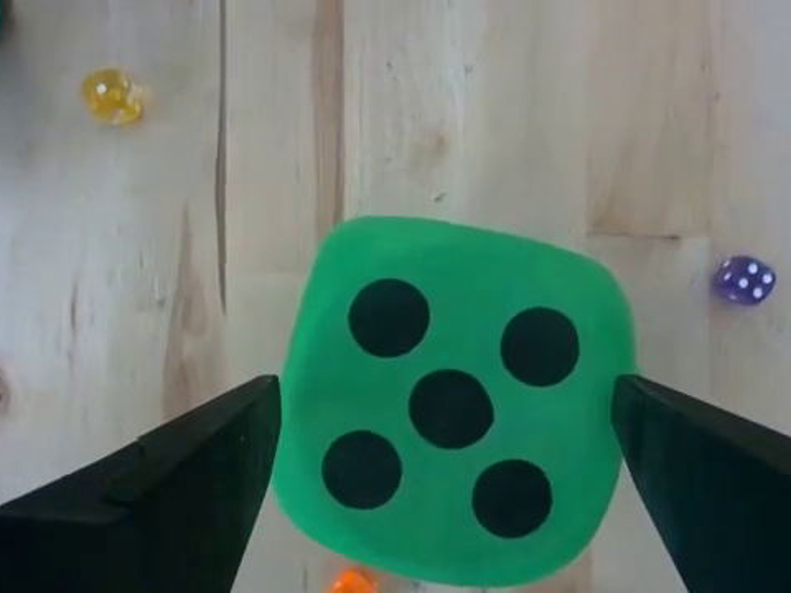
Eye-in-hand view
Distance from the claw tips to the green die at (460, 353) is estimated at 0.3 inches.
